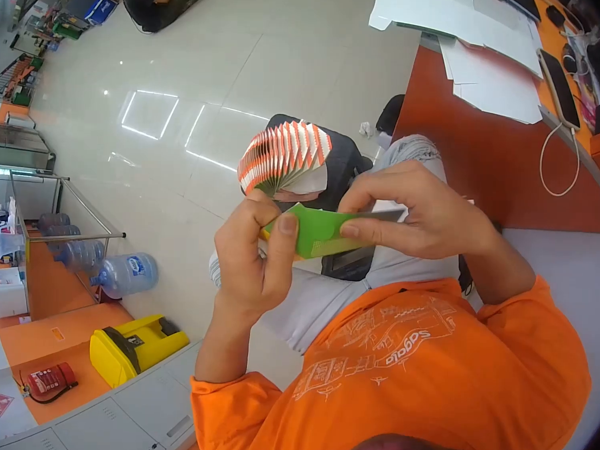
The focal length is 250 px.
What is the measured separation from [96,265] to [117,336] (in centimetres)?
91.0

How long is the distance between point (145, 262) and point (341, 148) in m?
1.314

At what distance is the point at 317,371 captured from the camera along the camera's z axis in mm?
300

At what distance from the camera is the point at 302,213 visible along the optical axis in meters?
0.195

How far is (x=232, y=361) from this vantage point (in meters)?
0.280

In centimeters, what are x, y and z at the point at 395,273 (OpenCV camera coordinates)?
(22.5, 11.4, 53.8)

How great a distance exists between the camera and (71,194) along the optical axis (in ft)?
5.455

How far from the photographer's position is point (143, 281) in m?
1.258

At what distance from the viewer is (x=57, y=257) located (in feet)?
3.736

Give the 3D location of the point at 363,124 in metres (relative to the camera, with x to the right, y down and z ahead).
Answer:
(0.317, -0.483, 1.092)

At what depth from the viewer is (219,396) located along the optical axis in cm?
26.3

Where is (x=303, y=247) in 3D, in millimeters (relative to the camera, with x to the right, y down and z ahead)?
(3, 19, 206)

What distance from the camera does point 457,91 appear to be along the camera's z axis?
9.83 inches

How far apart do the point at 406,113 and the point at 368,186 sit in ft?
1.644

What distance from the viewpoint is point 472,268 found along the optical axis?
0.249 m
